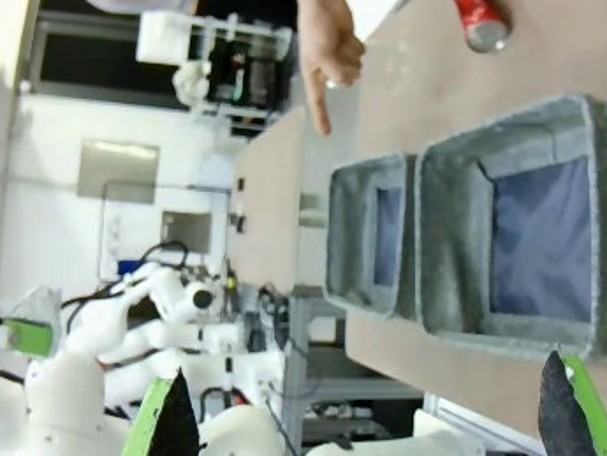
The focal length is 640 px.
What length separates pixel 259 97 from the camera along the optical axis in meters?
5.48

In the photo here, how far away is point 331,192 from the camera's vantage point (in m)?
1.07

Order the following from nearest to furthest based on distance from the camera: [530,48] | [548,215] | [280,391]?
[548,215] < [530,48] < [280,391]

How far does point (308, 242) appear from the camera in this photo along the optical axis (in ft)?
6.71

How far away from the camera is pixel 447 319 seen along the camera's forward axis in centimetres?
70.9

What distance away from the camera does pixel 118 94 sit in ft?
19.51

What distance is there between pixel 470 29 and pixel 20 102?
585.1 cm

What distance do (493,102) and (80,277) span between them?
5.57 meters

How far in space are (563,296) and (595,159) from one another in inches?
7.10

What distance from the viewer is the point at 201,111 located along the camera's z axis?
5.54m

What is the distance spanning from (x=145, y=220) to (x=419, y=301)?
5.50 meters

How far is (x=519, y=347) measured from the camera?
545 millimetres

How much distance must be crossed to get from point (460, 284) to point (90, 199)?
5592mm

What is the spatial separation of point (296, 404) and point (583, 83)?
5.238ft

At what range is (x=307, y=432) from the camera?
7.597 ft

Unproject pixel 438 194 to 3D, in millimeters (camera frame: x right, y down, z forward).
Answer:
(156, -38, 731)

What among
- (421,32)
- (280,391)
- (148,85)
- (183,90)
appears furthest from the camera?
(148,85)

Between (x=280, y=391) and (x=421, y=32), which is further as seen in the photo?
(x=280, y=391)

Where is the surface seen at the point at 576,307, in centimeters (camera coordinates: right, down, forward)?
(25.8, 7.6, 57.1)

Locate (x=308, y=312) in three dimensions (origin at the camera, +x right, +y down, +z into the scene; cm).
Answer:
(1.6, 26.8, 203.1)

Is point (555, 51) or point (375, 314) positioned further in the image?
point (375, 314)

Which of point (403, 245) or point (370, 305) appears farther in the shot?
point (370, 305)

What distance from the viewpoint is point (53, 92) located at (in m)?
5.78
